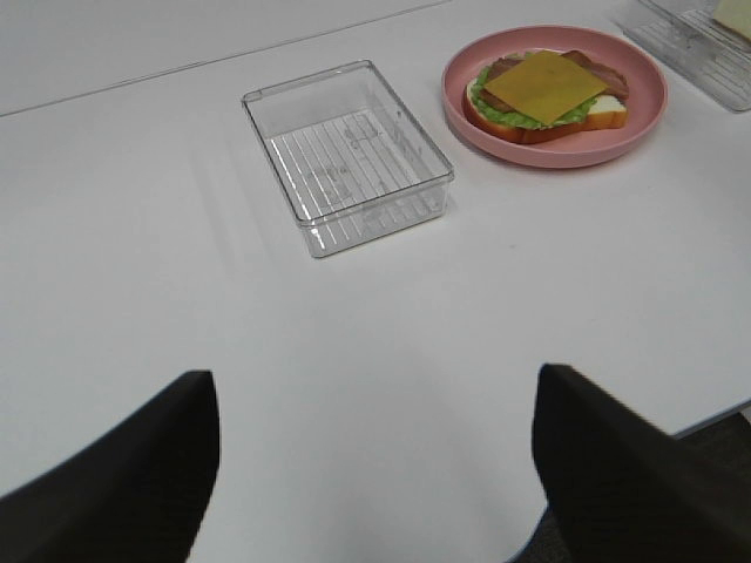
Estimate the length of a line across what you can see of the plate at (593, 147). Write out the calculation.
Real size ~ 20.3 cm
Edges: (442, 97), (667, 97)
Apparent size = 667 - 442 = 225 px
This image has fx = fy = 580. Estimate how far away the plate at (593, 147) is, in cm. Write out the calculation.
Distance = focal length * real size / apparent size = 580 * 20.3 / 225 = 52.3 cm
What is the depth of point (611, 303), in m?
0.428
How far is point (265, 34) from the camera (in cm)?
71.2
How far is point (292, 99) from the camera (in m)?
0.563
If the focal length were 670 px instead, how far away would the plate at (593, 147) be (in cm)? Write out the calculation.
Distance = focal length * real size / apparent size = 670 * 20.3 / 225 = 60.4 cm
